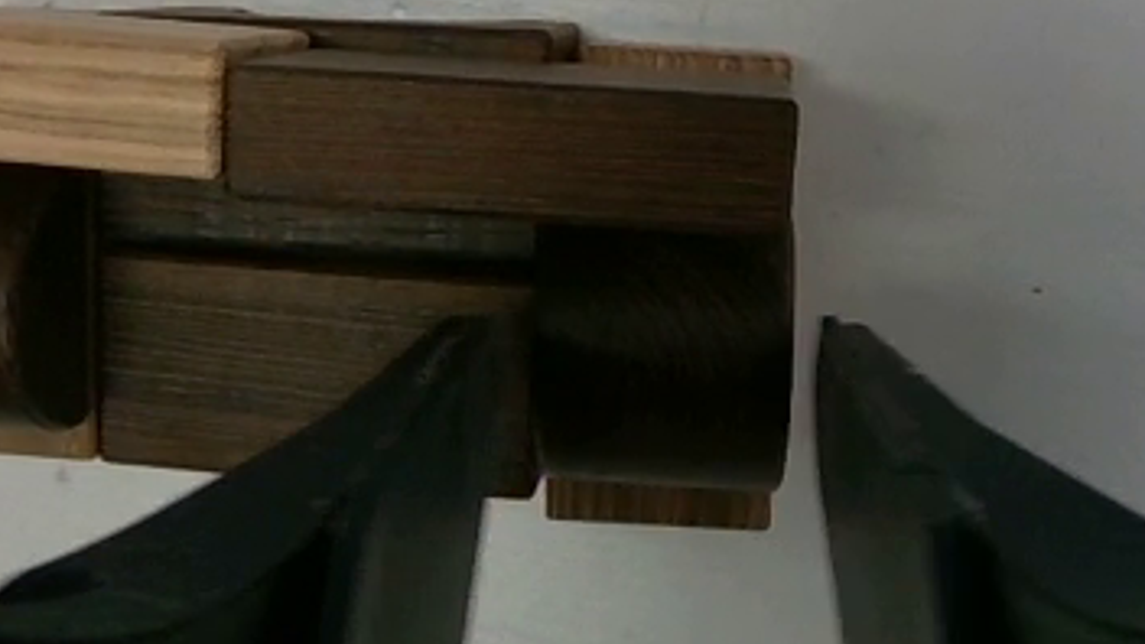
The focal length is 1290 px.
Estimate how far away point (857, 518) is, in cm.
12.2
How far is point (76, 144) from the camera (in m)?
0.134
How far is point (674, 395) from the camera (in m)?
0.150
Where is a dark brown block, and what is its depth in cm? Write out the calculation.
Position in the image: (554, 144)
Opposite edges: (230, 120), (791, 160)
Apparent size = √((791 - 230)² + (160 - 120)²) = 562 px
Actual size ≈ 5.8 cm
Distance from the camera = focal length · actual size / apparent size = 1290 · 5.8 / 562 = 13.3 cm
